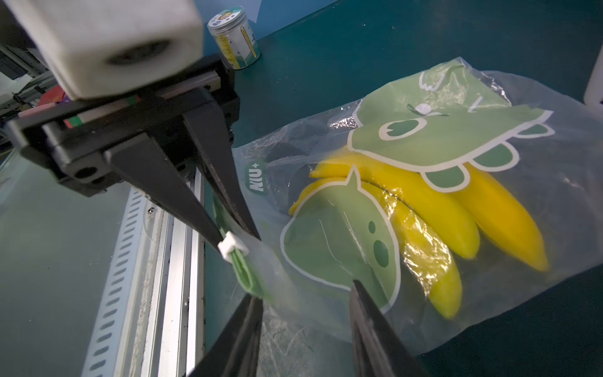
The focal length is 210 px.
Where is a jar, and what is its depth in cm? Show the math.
Position in the image: (235, 35)
Edge pixels: (217, 45), (252, 32)
Apparent size = sqrt((252 - 217)^2 + (45 - 32)^2) = 37 px
Physical size ≈ 8.6 cm
Depth = focal length * physical size / apparent size = 210 * 8.6 / 37 = 48.8 cm
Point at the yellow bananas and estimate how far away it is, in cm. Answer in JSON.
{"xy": [433, 208], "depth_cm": 13.5}
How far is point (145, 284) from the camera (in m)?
0.259
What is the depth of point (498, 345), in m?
0.154
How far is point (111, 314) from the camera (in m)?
0.248
